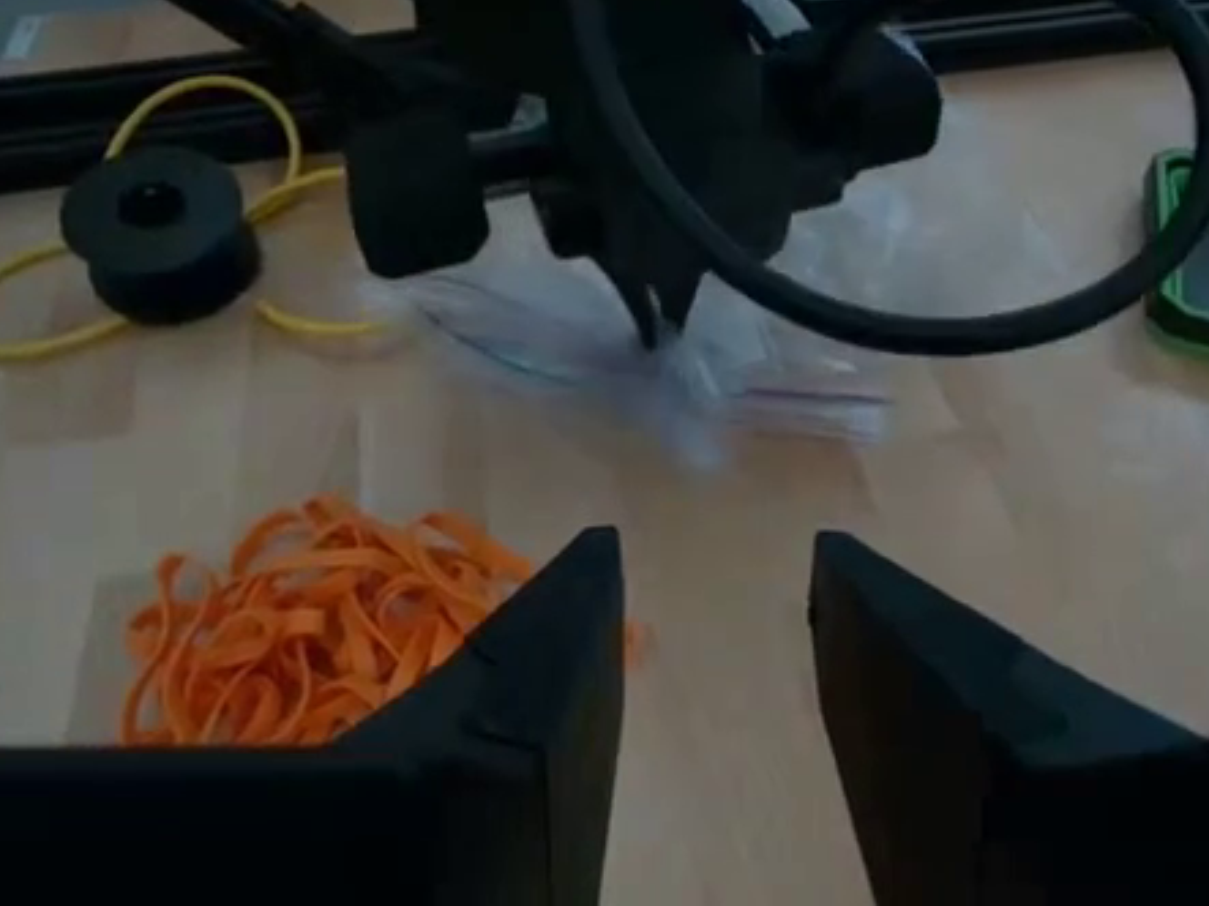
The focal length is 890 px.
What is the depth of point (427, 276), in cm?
37.5
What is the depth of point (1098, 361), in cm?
33.9
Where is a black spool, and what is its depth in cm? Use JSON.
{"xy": [154, 225], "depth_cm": 34.9}
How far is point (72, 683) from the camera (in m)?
0.27
